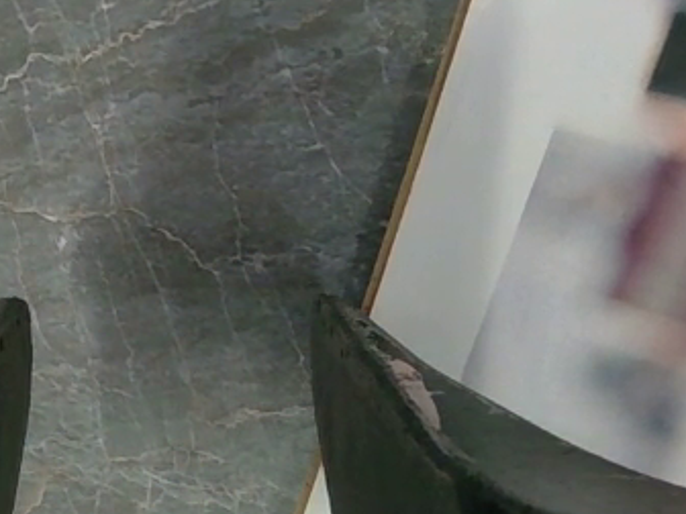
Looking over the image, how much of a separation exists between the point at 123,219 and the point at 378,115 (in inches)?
1.97

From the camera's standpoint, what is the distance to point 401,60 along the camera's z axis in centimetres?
13.8

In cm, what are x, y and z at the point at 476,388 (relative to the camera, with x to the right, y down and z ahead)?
(2.1, 2.1, 15.0)

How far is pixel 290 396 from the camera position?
0.160 m

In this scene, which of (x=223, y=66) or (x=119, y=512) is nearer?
(x=223, y=66)

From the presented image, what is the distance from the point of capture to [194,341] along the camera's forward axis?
16.0cm

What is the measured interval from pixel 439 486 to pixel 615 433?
0.073 metres

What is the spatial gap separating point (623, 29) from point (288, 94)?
5.0 cm

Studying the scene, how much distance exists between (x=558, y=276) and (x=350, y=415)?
42 millimetres

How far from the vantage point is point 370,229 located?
0.148 m

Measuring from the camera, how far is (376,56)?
13.9 centimetres

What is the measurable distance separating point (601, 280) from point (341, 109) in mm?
47

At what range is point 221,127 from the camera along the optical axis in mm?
148

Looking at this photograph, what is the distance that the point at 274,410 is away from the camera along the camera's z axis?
161mm

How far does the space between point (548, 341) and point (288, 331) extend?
42 mm

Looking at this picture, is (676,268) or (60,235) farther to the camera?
(60,235)

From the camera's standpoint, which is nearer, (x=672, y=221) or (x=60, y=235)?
(x=672, y=221)

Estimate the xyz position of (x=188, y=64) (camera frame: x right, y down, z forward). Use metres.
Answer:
(-0.026, -0.033, 0.145)

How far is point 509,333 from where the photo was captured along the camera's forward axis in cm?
14.6

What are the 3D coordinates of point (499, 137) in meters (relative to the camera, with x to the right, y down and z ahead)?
(0.023, -0.018, 0.138)

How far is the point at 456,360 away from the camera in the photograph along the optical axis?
149mm
